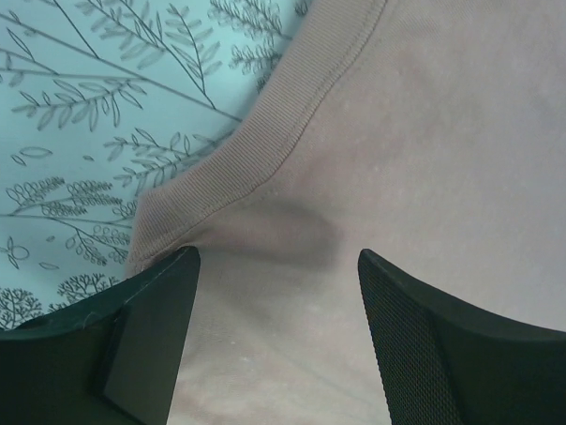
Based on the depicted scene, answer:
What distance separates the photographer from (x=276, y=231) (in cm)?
15.8

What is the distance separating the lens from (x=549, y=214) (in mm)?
198

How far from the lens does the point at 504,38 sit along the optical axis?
5.93 inches

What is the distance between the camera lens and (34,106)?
0.12 meters

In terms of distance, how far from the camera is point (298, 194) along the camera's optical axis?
15.4 centimetres

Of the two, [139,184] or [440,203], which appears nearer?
[139,184]

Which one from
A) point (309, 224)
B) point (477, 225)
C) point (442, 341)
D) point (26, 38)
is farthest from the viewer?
point (477, 225)

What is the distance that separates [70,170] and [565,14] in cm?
20.6

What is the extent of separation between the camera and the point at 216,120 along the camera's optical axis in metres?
0.13

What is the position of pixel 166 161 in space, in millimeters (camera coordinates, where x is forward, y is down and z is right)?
(135, -19, -43)

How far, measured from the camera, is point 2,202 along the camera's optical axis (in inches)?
4.94

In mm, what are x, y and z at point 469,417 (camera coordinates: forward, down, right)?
(66, 37, 34)

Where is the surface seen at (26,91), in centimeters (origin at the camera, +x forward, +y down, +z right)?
(11.5, -3.9, -8.2)

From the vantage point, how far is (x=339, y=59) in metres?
0.13

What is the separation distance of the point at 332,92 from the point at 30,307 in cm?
14.5

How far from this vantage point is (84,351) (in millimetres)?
65

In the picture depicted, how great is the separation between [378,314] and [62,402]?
0.289 ft

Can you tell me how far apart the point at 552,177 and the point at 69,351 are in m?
0.22

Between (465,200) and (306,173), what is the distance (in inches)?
3.30

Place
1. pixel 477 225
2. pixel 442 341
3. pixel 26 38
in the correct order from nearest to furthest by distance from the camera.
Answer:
pixel 442 341, pixel 26 38, pixel 477 225

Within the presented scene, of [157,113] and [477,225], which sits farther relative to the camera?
[477,225]

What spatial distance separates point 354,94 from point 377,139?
0.073 feet
